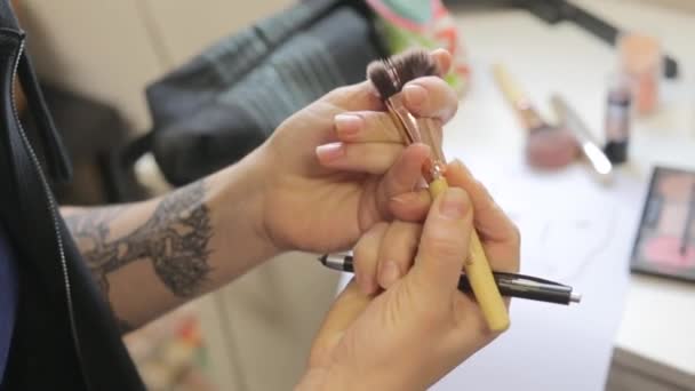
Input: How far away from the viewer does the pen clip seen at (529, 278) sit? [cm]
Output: 68.9 centimetres
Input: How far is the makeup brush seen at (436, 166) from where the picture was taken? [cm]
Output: 71.6 centimetres
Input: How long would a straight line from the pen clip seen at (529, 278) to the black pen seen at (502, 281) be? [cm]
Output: 1.4 centimetres
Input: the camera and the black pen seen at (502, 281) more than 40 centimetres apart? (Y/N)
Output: Y
